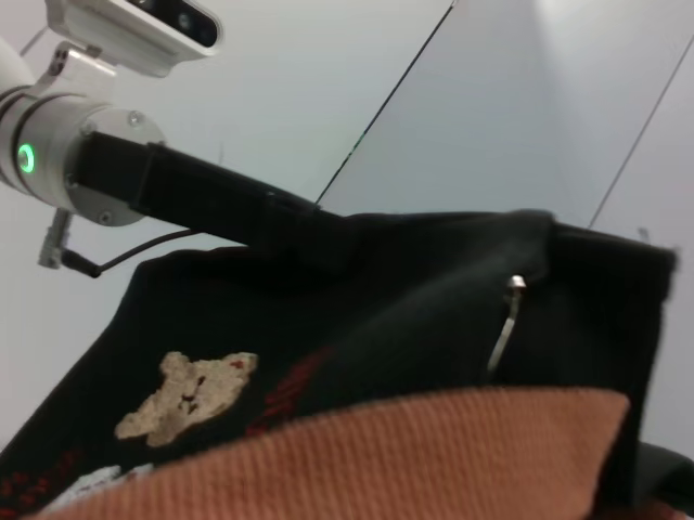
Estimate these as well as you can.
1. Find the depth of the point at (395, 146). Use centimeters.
99.5 centimeters.
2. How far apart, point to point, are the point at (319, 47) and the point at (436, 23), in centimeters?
24.9 centimeters.
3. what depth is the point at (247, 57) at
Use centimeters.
87.2 centimeters.
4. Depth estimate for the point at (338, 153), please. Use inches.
40.0 inches.
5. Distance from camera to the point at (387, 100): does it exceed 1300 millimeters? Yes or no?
No.
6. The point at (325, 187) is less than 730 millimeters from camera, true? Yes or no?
No.
